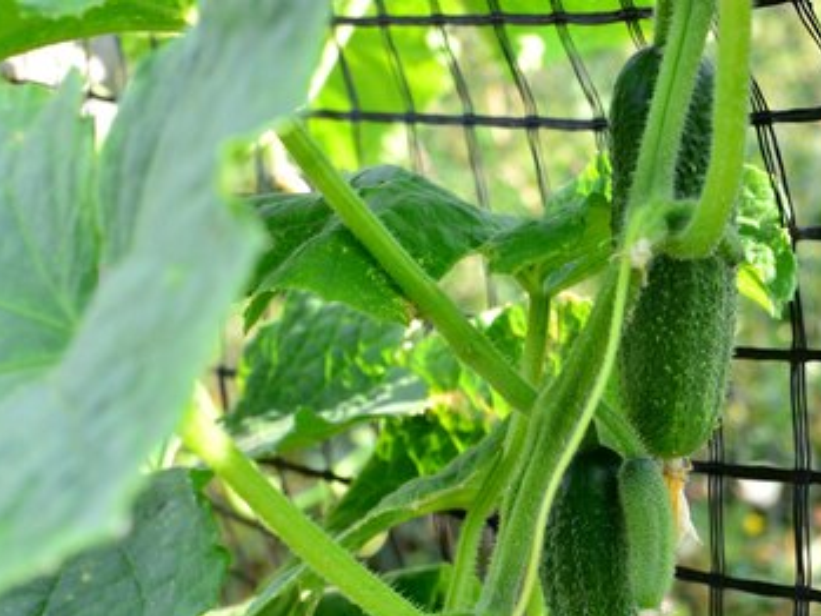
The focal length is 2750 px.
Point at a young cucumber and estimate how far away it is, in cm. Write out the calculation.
Location: (671, 288)
Edges: (652, 48), (681, 452)
Apparent span = √((681 - 652)² + (452 - 48)²) = 405 px
Physical span ≈ 10.1 cm
Depth = focal length · physical span / apparent span = 2750 · 10.1 / 405 = 68.6 cm
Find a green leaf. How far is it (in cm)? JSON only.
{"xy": [52, 607], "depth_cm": 75.5}
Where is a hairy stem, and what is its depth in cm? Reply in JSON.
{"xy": [551, 457], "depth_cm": 67.4}
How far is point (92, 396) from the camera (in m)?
0.462
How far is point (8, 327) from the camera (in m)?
0.529
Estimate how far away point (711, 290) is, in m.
0.678
